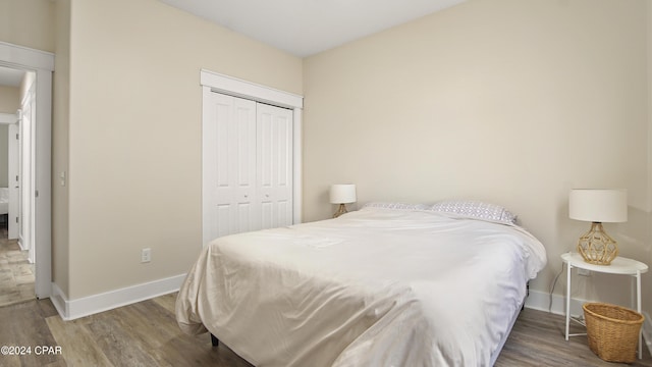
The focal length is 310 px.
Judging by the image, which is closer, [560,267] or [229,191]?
[560,267]

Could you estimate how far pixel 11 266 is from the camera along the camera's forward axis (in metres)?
3.67

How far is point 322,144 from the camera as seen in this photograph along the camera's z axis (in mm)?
4078

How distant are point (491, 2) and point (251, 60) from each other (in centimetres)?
251

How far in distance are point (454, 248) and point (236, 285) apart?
1187 millimetres

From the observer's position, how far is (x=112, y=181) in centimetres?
258

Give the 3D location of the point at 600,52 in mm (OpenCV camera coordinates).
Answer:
(2027, -967, 2297)

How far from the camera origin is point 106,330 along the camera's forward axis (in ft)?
7.11

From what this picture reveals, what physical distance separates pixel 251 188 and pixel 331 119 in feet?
4.34

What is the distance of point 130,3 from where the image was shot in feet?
8.78

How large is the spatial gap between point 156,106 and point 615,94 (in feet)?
12.1

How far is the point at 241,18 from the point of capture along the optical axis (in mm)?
3201

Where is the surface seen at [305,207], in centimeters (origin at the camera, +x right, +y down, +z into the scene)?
(-29, 33, 429)

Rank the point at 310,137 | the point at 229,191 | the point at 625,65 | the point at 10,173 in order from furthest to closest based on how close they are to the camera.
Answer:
the point at 10,173 > the point at 310,137 > the point at 229,191 > the point at 625,65

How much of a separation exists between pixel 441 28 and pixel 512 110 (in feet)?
3.55

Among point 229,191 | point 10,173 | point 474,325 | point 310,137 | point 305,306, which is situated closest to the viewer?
point 474,325

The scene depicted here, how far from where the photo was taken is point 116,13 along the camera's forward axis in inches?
102

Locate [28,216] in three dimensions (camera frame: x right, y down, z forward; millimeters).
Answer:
(-4015, 446, 4191)

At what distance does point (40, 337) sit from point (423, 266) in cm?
252

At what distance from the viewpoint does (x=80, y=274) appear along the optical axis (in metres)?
2.42

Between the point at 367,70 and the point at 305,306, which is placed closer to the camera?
the point at 305,306

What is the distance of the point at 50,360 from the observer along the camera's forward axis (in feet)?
5.96

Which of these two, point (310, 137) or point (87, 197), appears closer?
point (87, 197)
